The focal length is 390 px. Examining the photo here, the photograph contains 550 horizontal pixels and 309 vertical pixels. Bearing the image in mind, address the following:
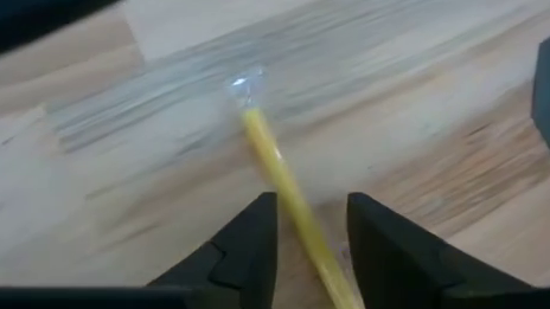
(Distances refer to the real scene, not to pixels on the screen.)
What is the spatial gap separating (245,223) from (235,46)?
0.212 feet

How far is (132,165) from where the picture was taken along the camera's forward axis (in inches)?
4.41

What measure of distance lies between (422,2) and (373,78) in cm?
3.9

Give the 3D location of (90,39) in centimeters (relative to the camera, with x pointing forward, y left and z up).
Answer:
(11.3, 5.5, 3.4)

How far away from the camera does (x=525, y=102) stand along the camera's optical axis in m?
0.153

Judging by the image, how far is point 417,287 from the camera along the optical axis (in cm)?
6.4

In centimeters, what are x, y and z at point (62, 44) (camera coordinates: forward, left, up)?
(11.1, 6.2, 3.2)

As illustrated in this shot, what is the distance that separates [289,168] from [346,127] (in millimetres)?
25

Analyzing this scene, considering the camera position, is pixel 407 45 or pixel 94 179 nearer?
pixel 94 179

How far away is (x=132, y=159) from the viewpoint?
0.112 m

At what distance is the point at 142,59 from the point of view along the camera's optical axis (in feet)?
0.381

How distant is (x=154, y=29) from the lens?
0.388 ft

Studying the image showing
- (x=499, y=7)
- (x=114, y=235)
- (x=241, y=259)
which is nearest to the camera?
(x=241, y=259)

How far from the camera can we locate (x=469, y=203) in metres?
0.141

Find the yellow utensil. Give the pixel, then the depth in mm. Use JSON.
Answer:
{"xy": [280, 171], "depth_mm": 122}

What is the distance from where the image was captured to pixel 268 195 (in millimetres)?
104

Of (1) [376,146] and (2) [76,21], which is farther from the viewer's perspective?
(1) [376,146]
